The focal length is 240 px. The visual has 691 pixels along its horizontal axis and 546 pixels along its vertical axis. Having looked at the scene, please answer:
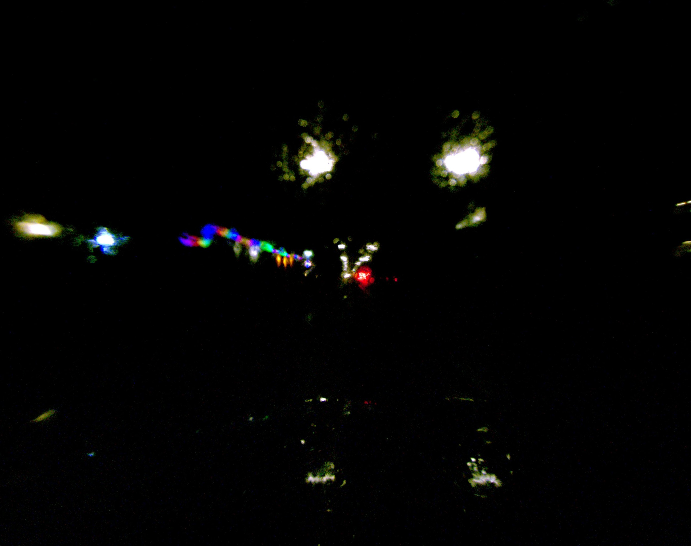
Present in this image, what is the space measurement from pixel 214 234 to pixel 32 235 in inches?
405

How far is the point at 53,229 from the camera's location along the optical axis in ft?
32.1

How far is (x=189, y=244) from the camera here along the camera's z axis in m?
16.7

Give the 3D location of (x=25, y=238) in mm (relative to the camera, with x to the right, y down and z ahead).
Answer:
(-11636, -1355, 8784)

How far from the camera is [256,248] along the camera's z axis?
89.4 ft

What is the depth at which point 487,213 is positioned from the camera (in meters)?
39.6

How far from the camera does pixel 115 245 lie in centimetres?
2569

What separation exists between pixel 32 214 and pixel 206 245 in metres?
9.36

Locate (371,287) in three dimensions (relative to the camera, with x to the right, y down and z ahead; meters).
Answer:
(2.92, 1.41, 28.82)

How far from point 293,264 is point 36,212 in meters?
35.3

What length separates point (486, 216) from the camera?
131 ft

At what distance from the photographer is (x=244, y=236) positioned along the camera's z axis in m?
24.3

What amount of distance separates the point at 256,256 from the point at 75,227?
16.9 metres

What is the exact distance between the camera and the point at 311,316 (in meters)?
9.80

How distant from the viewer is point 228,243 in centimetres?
2057

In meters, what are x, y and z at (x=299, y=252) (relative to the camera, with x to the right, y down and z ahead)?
(-9.56, -4.72, 48.97)
